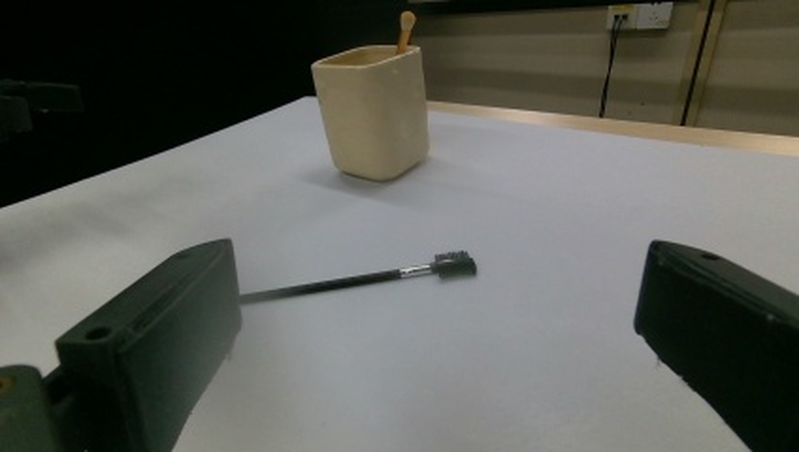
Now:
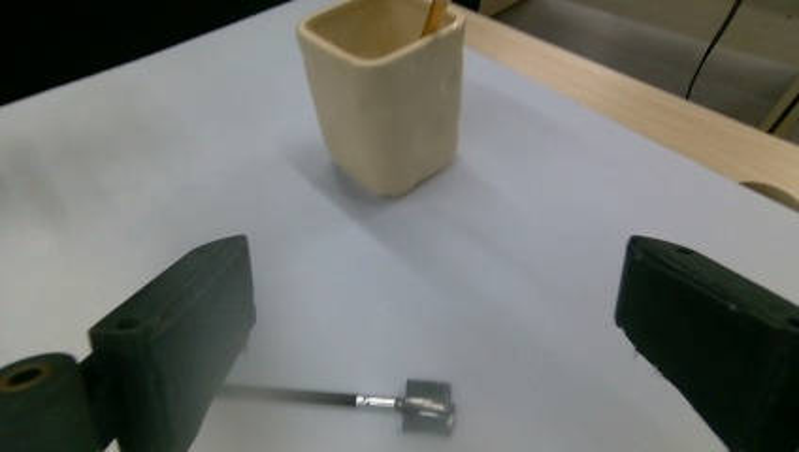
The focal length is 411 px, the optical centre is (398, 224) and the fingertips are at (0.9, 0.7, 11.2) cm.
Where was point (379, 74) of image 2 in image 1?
[374, 73]
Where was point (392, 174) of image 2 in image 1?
[387, 156]
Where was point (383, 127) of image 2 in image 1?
[379, 113]
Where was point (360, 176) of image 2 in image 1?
[361, 168]
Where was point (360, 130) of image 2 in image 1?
[363, 120]
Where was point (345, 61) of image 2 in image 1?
[349, 68]
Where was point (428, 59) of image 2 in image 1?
[404, 67]
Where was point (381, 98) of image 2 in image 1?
[376, 91]
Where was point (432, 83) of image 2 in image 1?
[408, 86]
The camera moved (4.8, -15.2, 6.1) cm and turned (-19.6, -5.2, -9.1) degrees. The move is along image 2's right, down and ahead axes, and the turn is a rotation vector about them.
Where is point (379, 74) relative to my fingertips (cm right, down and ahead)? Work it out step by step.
Match in image 1: (374, 73)
Lens distortion: small
With the camera's turn undone = (374, 73) rotated by (19.6, 5.2, 9.1) degrees = (453, -117)
Shift in y = -117 - 74 = -191 px
Pixels from centre = -117 - 224 = -341 px
Depth = (focal length * move down - pixels from centre * move ahead) / shift = (411 * (-15.2) - (-341) * 6.1) / (-191) = (-6247.2 - (-2080.1)) / (-191) = -4167.1 / (-191) = 21.8 cm
Right of the camera = (x - centre x) * depth / focal length = (379 - 398) * 21.8 / 411 = -1.0 cm
Down from the camera = (y - centre y) * depth / focal length = (74 - 224) * 21.8 / 411 = -8.0 cm
Offset = (right, down, depth) - fingertips = (-1.0, -8.0, 21.8) - (0.9, 0.7, 11.2) = (-1.9, -8.7, 10.6) cm
Would closing now pinch that exact spot? no
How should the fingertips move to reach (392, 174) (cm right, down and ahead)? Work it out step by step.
Match in image 1: (387, 156)
Lens distortion: small
With the camera's turn undone = (387, 156) rotated by (19.6, 5.2, 9.1) degrees = (450, -2)
Shift in y = -2 - 174 = -176 px
Pixels from centre = -2 - 224 = -226 px
Depth = (focal length * move down - pixels from centre * move ahead) / shift = (411 * (-15.2) - (-226) * 6.1) / (-176) = (-6247.2 - (-1378.6)) / (-176) = -4868.6 / (-176) = 27.7 cm
Right of the camera = (x - centre x) * depth / focal length = (392 - 398) * 27.7 / 411 = -0.4 cm
Down from the camera = (y - centre y) * depth / focal length = (174 - 224) * 27.7 / 411 = -3.4 cm
Offset = (right, down, depth) - fingertips = (-0.4, -3.4, 27.7) - (0.9, 0.7, 11.2) = (-1.3, -4.1, 16.5) cm
Would closing now pinch that exact spot? no
